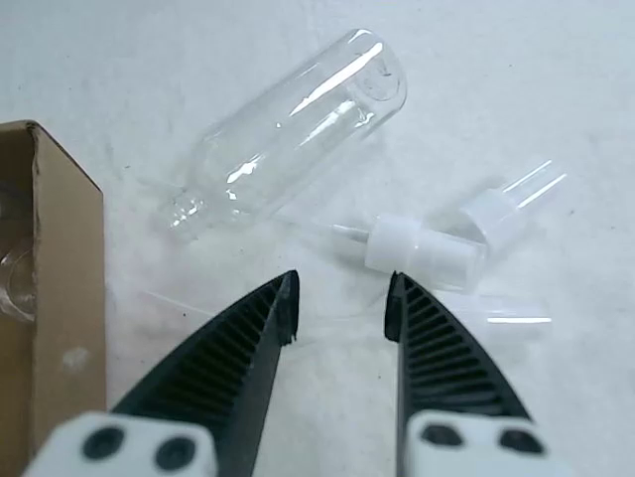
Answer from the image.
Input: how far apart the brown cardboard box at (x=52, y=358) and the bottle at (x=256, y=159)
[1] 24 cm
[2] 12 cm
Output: 2
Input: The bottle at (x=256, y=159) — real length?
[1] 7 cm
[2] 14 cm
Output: 2
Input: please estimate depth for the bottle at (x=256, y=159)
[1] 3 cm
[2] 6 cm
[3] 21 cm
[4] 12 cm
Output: 3
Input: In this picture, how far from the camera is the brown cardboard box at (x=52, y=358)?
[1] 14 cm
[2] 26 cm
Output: 1
